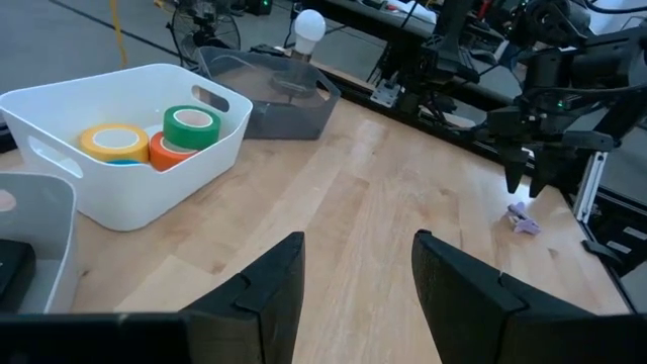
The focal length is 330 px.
**What's the camera's distance to the grey bin located at (x=288, y=114) in m? Reply in plain English.**
The depth is 0.469 meters.

**I'd like the distance from the camera to the spot at pixel (x=371, y=346). I need it in m. Reply in plain English.**
Approximately 0.273 meters.

**Camera-to-spot at pixel (x=625, y=328) range in m? Reply in plain English.**
Around 0.038 meters.

**Give me the depth of the spot at pixel (x=21, y=73). I need it in m. Reply in plain English.**
It's 1.924 meters away.

**Taking 1.3 meters as the threshold, is the spot at pixel (x=65, y=15) beyond it from the camera? Answer yes or no.**
Yes

**camera distance: the spot at pixel (x=186, y=140) less than the spot at pixel (x=60, y=56)? Answer yes or no.**
Yes

**Give the depth of the spot at pixel (x=369, y=31) relative to the camera. I need it in m. Reply in plain English.**
Around 0.951 meters.

**In three-dimensional space, how far apart are the spot at pixel (x=625, y=328) and the grey bin located at (x=288, y=114) in m? Reply in plain English.**
It's about 0.456 meters.

